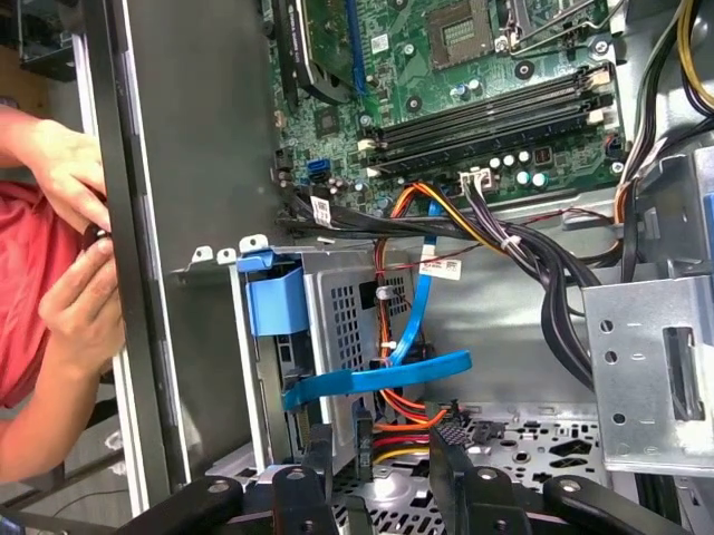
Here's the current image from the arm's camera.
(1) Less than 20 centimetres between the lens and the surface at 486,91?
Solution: No
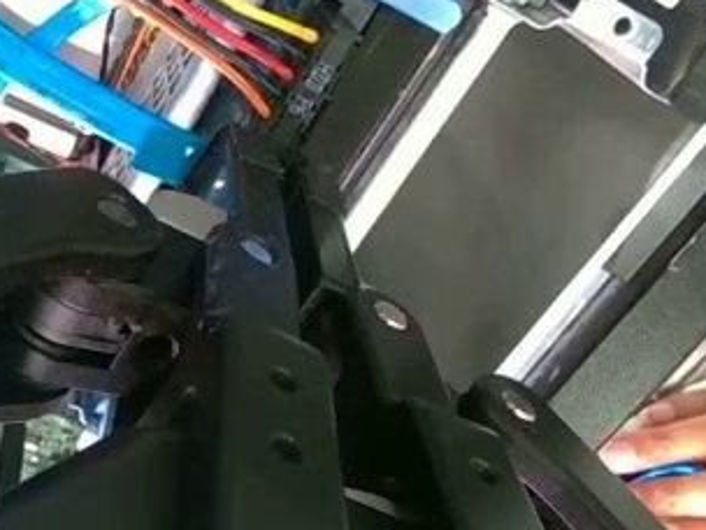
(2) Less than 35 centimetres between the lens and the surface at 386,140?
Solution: Yes
